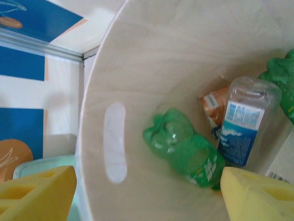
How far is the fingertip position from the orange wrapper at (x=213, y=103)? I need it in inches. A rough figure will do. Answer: 9 in
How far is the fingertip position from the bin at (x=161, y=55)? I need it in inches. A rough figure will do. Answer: 5 in
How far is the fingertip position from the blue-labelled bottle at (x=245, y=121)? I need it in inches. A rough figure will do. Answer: 7 in
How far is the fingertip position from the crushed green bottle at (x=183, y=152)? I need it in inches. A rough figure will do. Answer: 5 in
